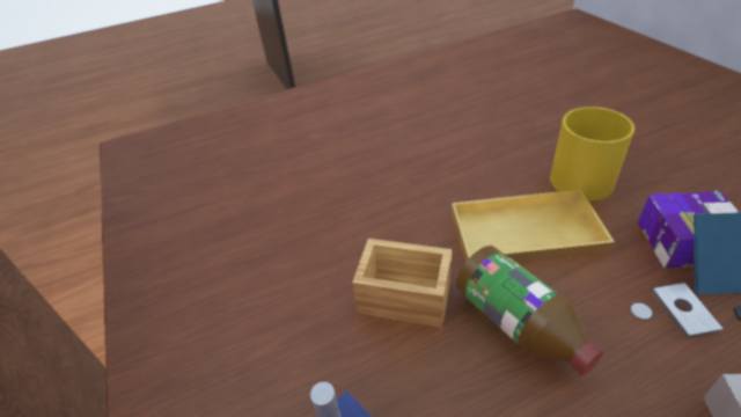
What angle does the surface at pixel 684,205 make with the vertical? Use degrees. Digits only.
90

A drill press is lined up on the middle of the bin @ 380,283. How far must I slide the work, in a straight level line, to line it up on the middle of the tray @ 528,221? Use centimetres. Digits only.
19.1

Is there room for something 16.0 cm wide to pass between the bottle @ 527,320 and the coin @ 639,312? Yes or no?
no

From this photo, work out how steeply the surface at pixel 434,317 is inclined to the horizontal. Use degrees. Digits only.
90

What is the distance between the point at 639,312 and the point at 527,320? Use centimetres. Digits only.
15.3

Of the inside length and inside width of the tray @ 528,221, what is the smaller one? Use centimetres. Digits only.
9.4

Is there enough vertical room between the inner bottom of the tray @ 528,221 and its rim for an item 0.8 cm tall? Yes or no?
yes

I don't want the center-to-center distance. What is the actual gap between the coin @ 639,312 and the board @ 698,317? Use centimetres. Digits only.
1.4

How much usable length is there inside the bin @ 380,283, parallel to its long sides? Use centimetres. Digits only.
8.1

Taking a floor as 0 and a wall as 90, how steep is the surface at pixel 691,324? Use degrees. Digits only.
1

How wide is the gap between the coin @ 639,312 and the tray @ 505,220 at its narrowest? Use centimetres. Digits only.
7.7

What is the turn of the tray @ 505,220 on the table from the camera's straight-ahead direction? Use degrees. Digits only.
90

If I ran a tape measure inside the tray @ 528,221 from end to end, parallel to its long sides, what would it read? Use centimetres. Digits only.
17.1

